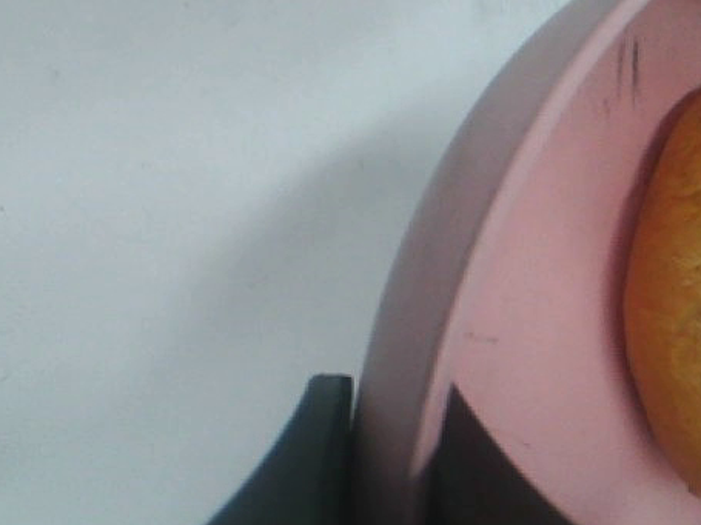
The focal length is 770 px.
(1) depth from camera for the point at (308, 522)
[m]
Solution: 0.077 m
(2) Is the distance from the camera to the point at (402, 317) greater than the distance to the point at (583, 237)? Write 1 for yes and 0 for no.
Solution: 0
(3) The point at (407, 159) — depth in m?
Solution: 0.330 m
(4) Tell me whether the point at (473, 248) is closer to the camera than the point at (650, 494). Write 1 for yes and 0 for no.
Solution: 1
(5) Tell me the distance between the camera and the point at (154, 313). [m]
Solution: 0.270 m
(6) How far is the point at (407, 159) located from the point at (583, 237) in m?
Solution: 0.192 m
